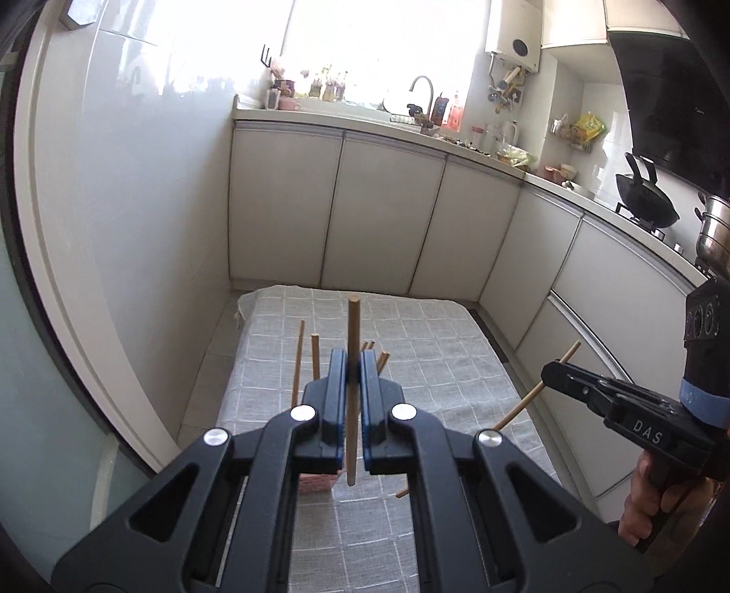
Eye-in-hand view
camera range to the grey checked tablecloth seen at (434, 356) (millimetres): 587
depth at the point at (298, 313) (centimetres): 62.7
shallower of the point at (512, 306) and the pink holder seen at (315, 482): pink holder seen at (315, 482)
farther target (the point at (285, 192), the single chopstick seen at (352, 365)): point at (285, 192)
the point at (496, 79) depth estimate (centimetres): 113.4
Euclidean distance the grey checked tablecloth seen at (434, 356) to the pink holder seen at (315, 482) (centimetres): 39.0
